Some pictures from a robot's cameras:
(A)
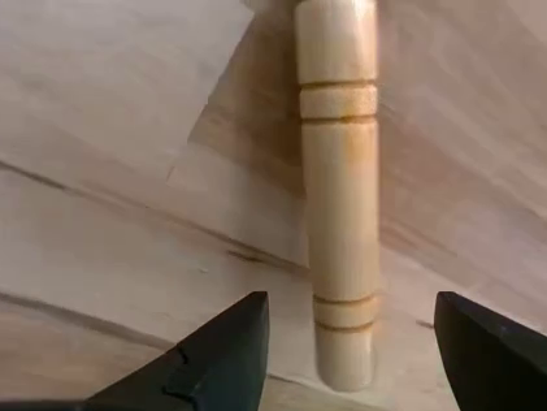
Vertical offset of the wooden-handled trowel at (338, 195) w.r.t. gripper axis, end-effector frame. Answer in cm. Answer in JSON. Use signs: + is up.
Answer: {"up_cm": 3.1}
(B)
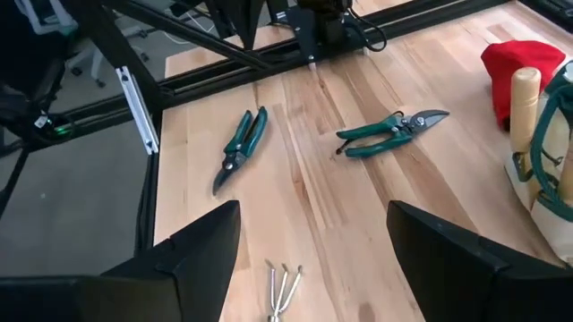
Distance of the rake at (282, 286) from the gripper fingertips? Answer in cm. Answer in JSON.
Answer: {"answer_cm": 26.3}
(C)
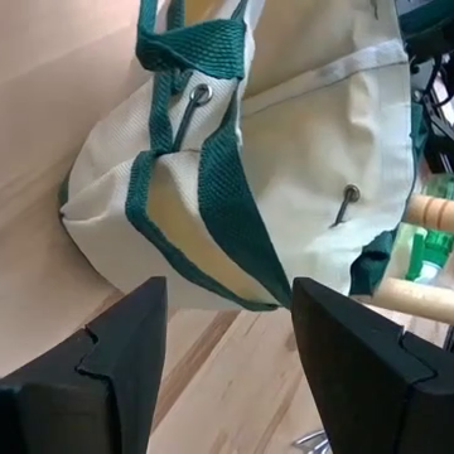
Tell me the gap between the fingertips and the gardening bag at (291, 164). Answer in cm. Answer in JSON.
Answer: {"answer_cm": 17.8}
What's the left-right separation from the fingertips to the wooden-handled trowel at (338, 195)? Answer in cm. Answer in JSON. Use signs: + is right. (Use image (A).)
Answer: {"right_cm": -0.6}
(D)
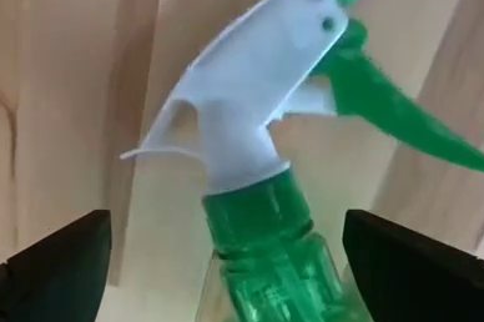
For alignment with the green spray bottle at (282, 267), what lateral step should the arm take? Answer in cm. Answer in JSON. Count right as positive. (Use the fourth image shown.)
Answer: {"right_cm": 1.4}
